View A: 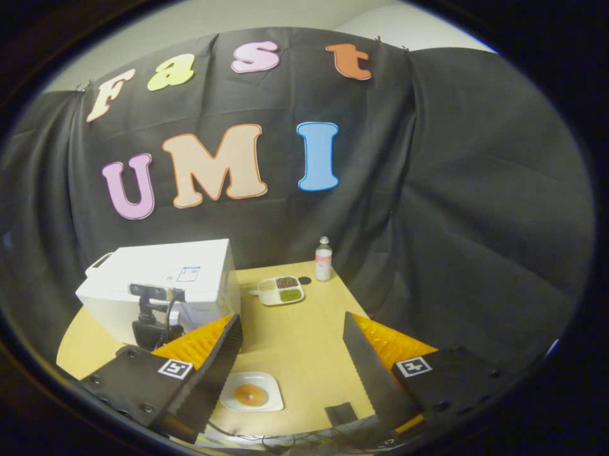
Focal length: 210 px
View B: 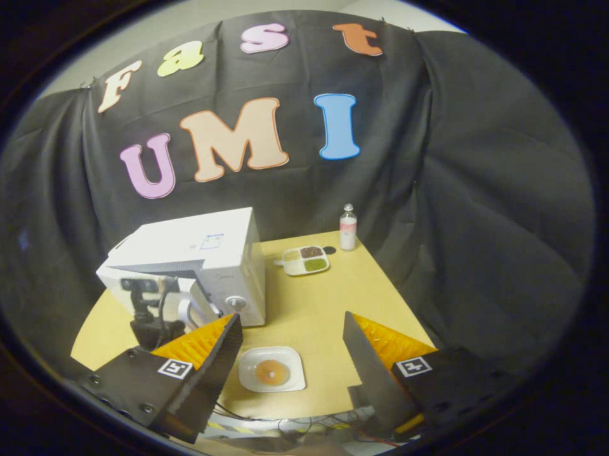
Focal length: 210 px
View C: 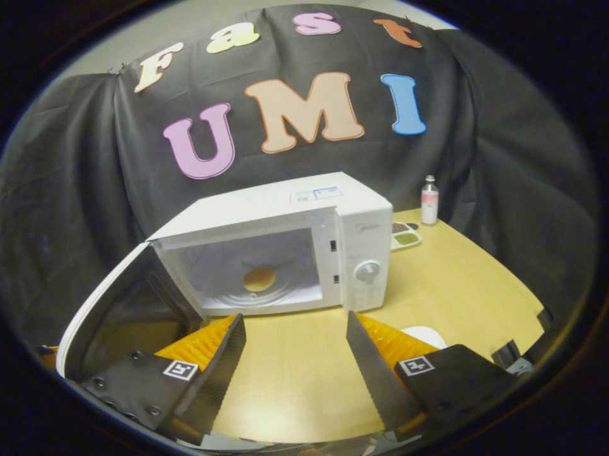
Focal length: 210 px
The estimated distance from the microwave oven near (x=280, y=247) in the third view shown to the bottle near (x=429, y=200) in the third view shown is 52 cm.
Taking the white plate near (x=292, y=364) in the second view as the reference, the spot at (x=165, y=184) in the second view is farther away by 32 cm.
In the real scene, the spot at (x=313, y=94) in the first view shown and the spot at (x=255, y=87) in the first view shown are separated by 21 cm, point to point.
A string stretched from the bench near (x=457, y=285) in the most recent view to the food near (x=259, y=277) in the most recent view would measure 48 cm.
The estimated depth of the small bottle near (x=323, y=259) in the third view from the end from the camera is 70 cm.
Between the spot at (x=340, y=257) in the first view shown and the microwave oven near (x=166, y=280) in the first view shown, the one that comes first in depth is the microwave oven near (x=166, y=280) in the first view shown.
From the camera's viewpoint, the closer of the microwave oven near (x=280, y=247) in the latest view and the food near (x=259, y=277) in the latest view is the food.
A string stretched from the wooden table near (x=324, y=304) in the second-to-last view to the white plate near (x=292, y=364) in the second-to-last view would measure 22 cm.
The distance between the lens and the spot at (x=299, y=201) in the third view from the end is 77 cm.
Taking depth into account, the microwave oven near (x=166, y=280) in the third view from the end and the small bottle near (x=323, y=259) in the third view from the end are 50 cm apart.
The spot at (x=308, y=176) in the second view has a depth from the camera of 75 cm.
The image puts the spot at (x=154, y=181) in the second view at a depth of 66 cm.
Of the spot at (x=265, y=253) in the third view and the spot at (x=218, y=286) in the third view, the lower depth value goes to the spot at (x=218, y=286) in the third view.
